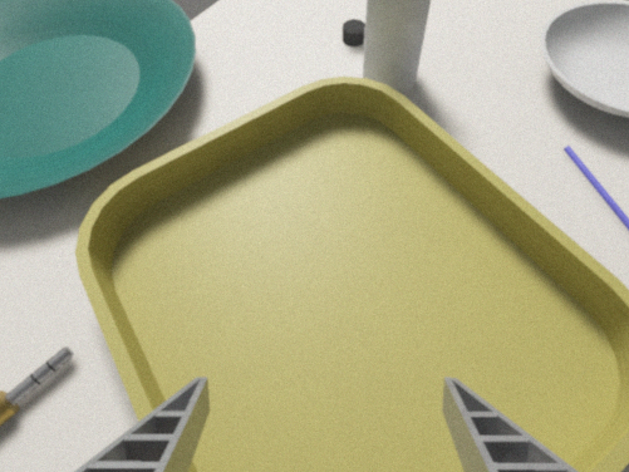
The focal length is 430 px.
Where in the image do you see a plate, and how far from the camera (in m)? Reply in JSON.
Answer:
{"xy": [28, 89], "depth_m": 0.302}

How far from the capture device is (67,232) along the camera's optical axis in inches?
9.75

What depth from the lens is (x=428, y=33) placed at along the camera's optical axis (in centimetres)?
31.7

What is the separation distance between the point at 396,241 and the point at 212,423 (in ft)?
0.40

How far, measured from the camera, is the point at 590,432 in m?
0.18

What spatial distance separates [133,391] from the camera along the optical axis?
17.7 centimetres

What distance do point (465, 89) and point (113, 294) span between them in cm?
24.9

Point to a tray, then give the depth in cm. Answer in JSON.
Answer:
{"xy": [358, 319], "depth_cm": 21.2}

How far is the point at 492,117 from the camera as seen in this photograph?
0.27 m

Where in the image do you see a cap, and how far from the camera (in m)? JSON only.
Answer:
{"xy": [353, 33], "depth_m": 0.303}

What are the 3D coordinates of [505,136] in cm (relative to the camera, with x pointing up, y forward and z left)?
(6.3, 26.5, -12.0)

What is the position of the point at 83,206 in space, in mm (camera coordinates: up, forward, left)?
(18, 256, 135)

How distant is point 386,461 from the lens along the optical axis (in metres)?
0.18

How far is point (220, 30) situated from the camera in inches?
13.00

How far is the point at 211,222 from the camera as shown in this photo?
0.795ft

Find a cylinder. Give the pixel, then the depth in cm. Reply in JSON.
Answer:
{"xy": [397, 16], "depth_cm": 23.6}
